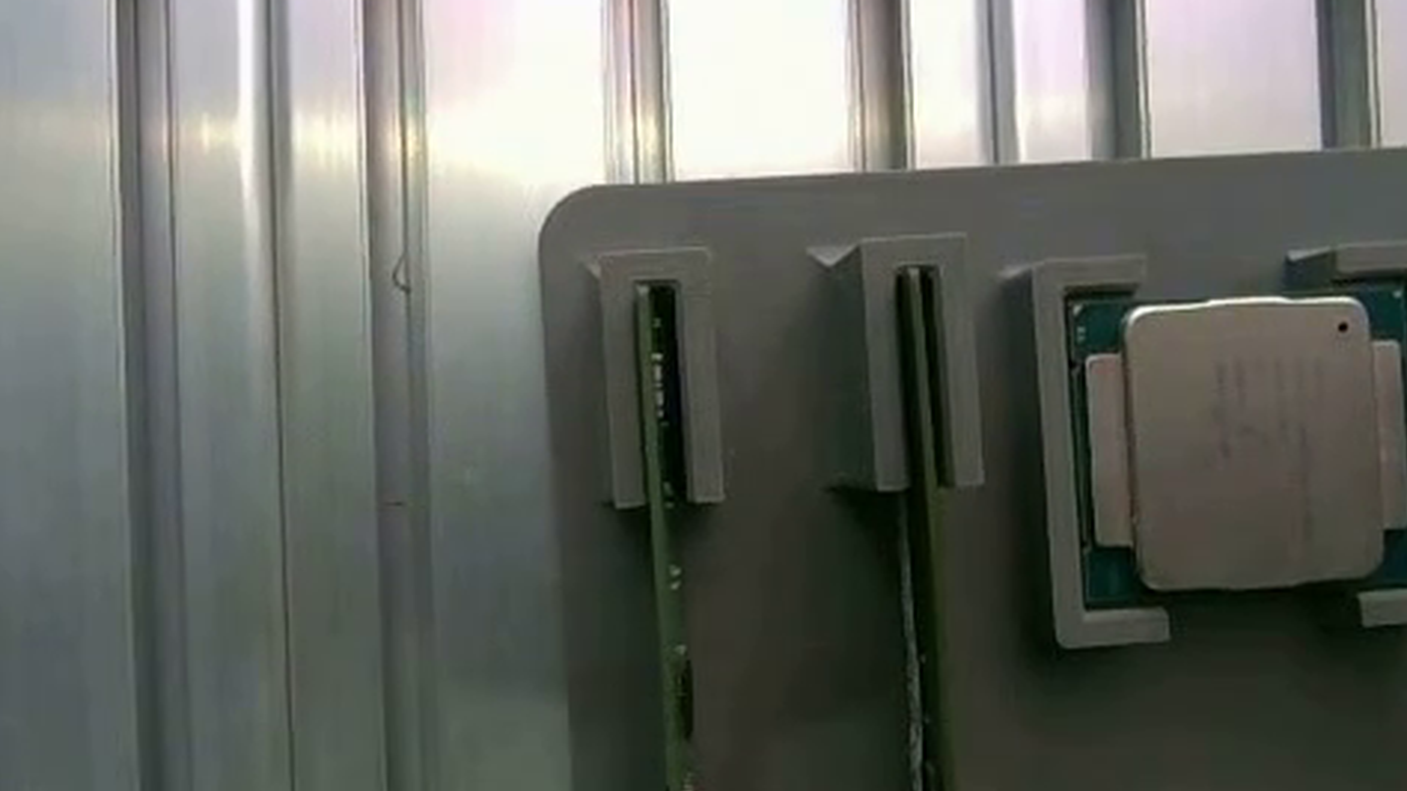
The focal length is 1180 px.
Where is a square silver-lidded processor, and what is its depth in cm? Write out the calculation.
Position in the image: (1250, 438)
Edge pixels: (1247, 298), (1262, 586)
Size in pixels = sqrt((1262 - 1247)^2 + (586 - 298)^2) = 288 px
Physical size: about 4.3 cm
Distance from the camera = focal length * physical size / size in pixels = 1180 * 4.3 / 288 = 17.6 cm
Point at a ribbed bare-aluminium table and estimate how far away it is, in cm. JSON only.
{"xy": [49, 456], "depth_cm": 18.6}
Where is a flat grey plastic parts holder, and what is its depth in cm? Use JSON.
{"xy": [795, 605], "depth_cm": 18.3}
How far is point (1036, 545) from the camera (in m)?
0.180
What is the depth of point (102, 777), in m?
0.185
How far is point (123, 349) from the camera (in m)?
0.187
